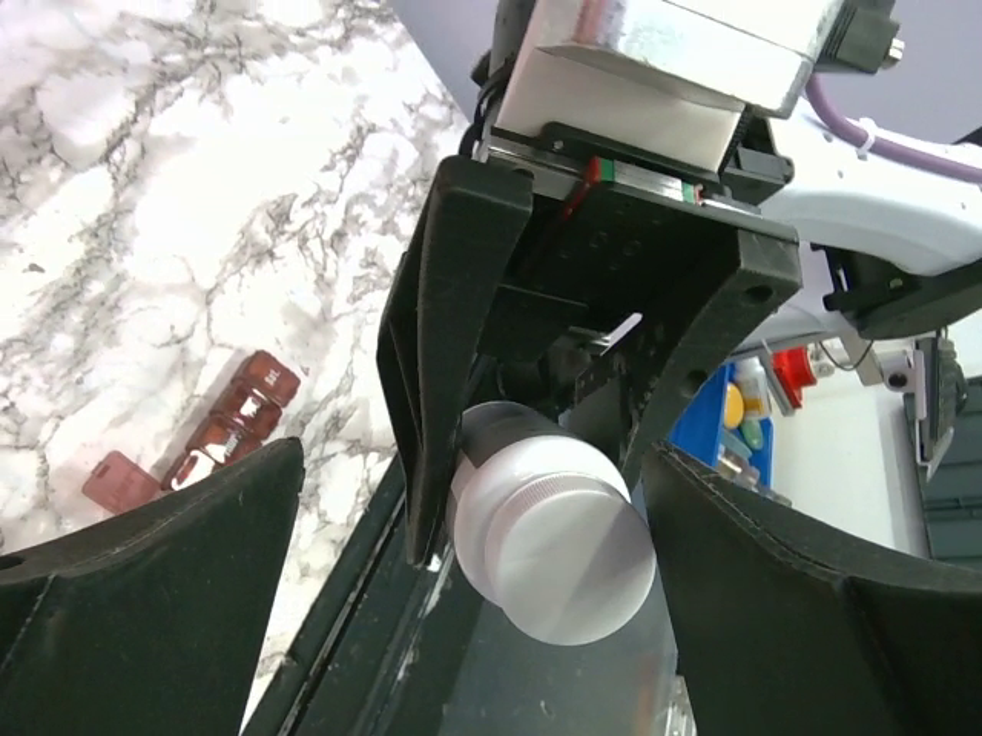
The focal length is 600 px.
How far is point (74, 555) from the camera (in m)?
0.08
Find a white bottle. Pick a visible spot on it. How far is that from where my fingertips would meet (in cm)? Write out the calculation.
Where the fingertips would meet: at (469, 451), depth: about 14.9 cm
White bottle: at (550, 537), depth: about 13.7 cm
Forward = object depth - fingertip depth = 13.7 - 14.9 = -1.2 cm
Right of the fingertips: about 1.9 cm
Down from the fingertips: about 1.8 cm
Straight-line distance = sqrt(forward^2 + right^2 + down^2) = sqrt((-1.2)^2 + 1.9^2 + 1.8^2) = 2.9 cm
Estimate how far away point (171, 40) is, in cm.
44.8
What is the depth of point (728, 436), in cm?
93.4
